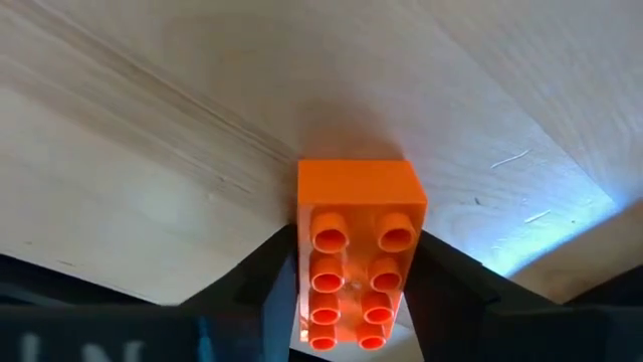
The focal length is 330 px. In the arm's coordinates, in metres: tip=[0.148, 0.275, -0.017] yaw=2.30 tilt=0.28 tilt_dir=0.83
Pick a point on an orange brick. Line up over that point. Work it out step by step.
Orange brick: pixel (359, 250)
Spot straight below the gripper: (354, 236)
Offset right in the picture ≈ -0.002 m
Offset up in the picture ≈ 0.015 m (as if seen from straight overhead; perspective puts the point's pixel below the landing spot)
Picture right, in the arm's axes = (cos(yaw), sin(yaw)) = (cos(2.30), sin(2.30)) = (-0.666, 0.746)
Picture up, in the arm's axes = (-sin(yaw), cos(yaw)) = (-0.746, -0.666)
Move = offset right · picture right + offset up · picture up = -0.002 · (-0.666, 0.746) + 0.015 · (-0.746, -0.666) = (-0.010, -0.011) m
New position = tip + move = (0.148, 0.275) + (-0.010, -0.011) = (0.138, 0.264) m
Distance to move = √((-0.010)² + (-0.011)²) = 0.015 m
Lined up before moving (within 0.02 m)? 0.015 < 0.02, so yes
